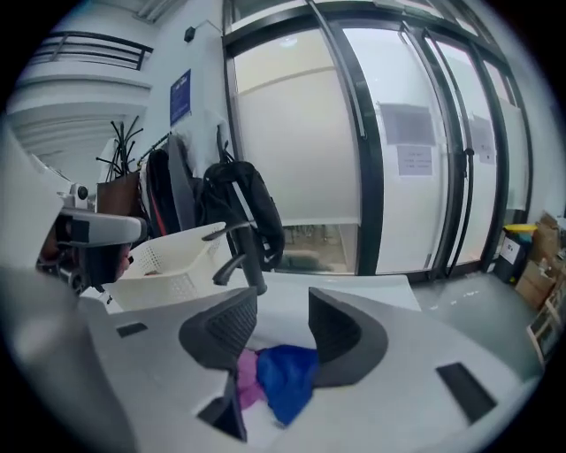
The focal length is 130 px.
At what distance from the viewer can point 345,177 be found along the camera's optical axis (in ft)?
2.87

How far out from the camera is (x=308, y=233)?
4.148ft

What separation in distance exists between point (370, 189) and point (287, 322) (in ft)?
3.01

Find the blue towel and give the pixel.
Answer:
(287, 376)

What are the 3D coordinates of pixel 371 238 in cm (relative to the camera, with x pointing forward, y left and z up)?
(90.0, -68.0, -10.9)

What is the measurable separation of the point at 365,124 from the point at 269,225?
2.868 ft

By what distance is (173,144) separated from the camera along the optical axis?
48.5cm

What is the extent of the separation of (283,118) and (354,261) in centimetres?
137.7

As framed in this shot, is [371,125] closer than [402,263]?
Yes

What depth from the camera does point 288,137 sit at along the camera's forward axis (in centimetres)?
90.0

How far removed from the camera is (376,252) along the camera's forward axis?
92.7cm

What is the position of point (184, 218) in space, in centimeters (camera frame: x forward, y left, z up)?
(55.8, 47.0, 2.5)

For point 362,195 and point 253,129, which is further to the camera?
point 253,129

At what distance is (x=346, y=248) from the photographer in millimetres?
1151

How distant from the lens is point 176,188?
51.8 centimetres

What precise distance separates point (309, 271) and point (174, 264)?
50.20 inches

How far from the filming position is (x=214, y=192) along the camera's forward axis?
0.51 meters

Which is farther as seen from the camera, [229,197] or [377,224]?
[377,224]
